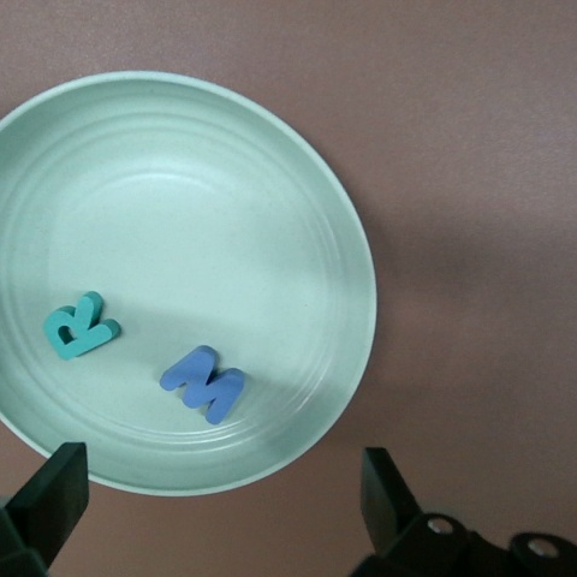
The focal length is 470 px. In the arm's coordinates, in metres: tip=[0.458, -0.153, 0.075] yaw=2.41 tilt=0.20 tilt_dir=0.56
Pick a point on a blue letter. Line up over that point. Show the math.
Blue letter: at (206, 384)
Going straight down, the gripper lands at: (242, 378)
Gap right in the image ≈ -0.019 m
Gap up in the image ≈ -0.004 m
Image right, in the arm's axes = (cos(yaw), sin(yaw)) = (cos(2.41), sin(2.41)) = (-0.744, 0.668)
Image up, in the arm's axes = (-sin(yaw), cos(yaw)) = (-0.668, -0.744)
Move = gap right * image right + gap up * image up = -0.019 * (-0.744, 0.668) + (-0.004) * (-0.668, -0.744) = (0.017, -0.010) m
New position = tip + move = (0.458, -0.153) + (0.017, -0.010) = (0.475, -0.163) m
Length of the move = sqrt(0.017^2 + (-0.010)^2) = 0.01972 m
Lined up before the move (within 0.02 m)? 0.01972 < 0.02, so yes
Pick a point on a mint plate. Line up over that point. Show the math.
Mint plate: at (155, 192)
Going straight down, the gripper lands at: (242, 378)
Gap right in the image ≈ -0.039 m
Gap up in the image ≈ 0.091 m
Image right, in the arm's axes = (cos(yaw), sin(yaw)) = (cos(2.41), sin(2.41)) = (-0.744, 0.668)
Image up, in the arm's axes = (-sin(yaw), cos(yaw)) = (-0.668, -0.744)
Move = gap right * image right + gap up * image up = -0.039 * (-0.744, 0.668) + 0.091 * (-0.668, -0.744) = (-0.032, -0.094) m
New position = tip + move = (0.458, -0.153) + (-0.032, -0.094) = (0.426, -0.247) m
Length of the move = sqrt((-0.032)^2 + (-0.094)^2) = 0.099 m
Lined up before the move (within 0.02 m)? 0.099 >= 0.02, so no
